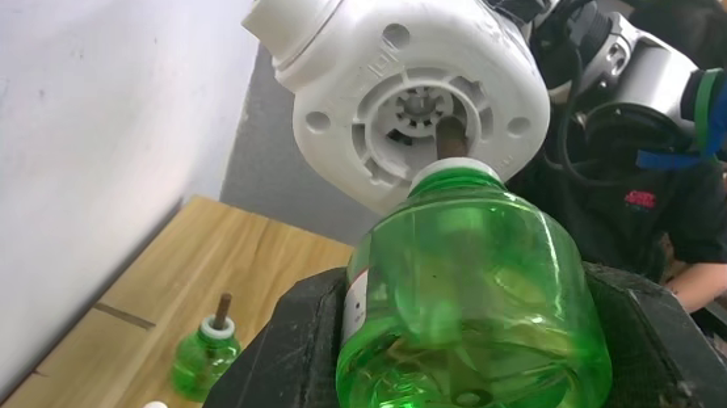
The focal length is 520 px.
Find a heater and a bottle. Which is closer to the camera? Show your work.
Heater: at (406, 72), depth ≈ 11.0 cm
Bottle: at (461, 322), depth ≈ 6.6 cm
Depths: 6.6 < 11.0
Closer: bottle
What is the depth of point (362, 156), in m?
0.123
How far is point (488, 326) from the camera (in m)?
0.067
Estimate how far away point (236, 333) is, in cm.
39.4
